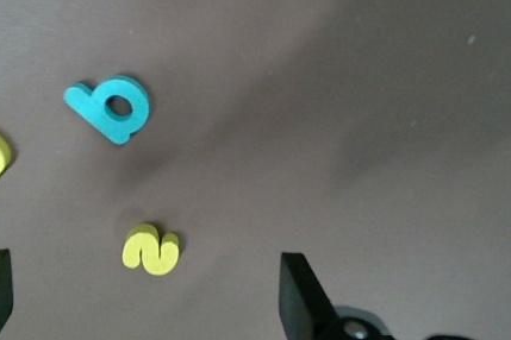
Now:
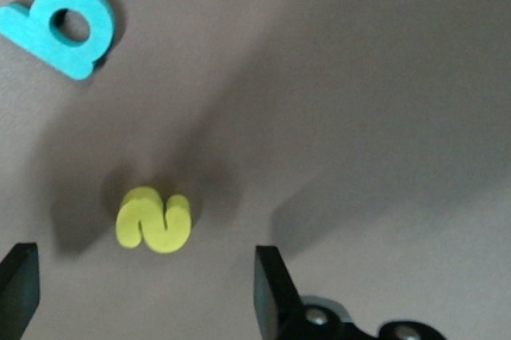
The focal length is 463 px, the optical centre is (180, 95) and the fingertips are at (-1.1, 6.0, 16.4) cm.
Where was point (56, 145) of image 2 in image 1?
[90, 185]
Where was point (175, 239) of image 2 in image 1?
[165, 265]
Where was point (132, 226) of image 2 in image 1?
[135, 252]
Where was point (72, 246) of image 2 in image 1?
[87, 262]
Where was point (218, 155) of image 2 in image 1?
[206, 208]
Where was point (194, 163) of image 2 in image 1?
[187, 212]
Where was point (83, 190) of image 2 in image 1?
[103, 220]
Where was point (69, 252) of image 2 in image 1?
[84, 266]
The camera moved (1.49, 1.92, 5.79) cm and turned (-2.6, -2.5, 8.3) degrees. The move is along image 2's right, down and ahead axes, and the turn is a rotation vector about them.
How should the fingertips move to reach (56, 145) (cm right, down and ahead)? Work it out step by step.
In image 1: (90, 185)
Lens distortion: small
Without the rotation = (90, 185) rotated by (2.6, 2.5, -8.3) degrees = (124, 173)
Parallax in x = 124 - 56 = 68 px
Pixels from centre = 124 - 180 = -56 px
Depth = (focal length * move right - pixels from centre * move ahead) / parallax = (463 * 1.49 - (-56) * 5.79) / 68 = (689.87 - (-324.24)) / 68 = 1014.11 / 68 = 14.9 cm
Right of the camera = (x - centre x) * depth / focal length = (56 - 180) * 14.9 / 463 = -4.0 cm
Down from the camera = (y - centre y) * depth / focal length = (145 - 95) * 14.9 / 463 = 1.6 cm
From the fingertips = (right, down, depth) - fingertips = (-4.0, 1.6, 14.9) - (-1.1, 6.0, 16.4) = (-2.9, -4.4, -1.5) cm
If I closed now, would that point be between the fingertips? no
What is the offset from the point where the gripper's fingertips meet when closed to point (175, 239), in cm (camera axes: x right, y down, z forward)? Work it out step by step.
In image 1: (165, 265)
Lens distortion: small
Without the rotation = (165, 265) rotated by (2.6, 2.5, -8.3) degrees = (208, 241)
Parallax in x = 208 - 175 = 33 px
Pixels from centre = 208 - 180 = 28 px
Depth = (focal length * move right - pixels from centre * move ahead) / parallax = (463 * 1.49 - 28 * 5.79) / 33 = (689.87 - 162.12) / 33 = 527.75 / 33 = 16.0 cm
Right of the camera = (x - centre x) * depth / focal length = (175 - 180) * 16.0 / 463 = -0.2 cm
Down from the camera = (y - centre y) * depth / focal length = (239 - 95) * 16.0 / 463 = 5.0 cm
From the fingertips = (right, down, depth) - fingertips = (-0.2, 5.0, 16.0) - (-1.1, 6.0, 16.4) = (0.9, -1.0, -0.4) cm
If I closed now, would that point be between the fingertips? maybe
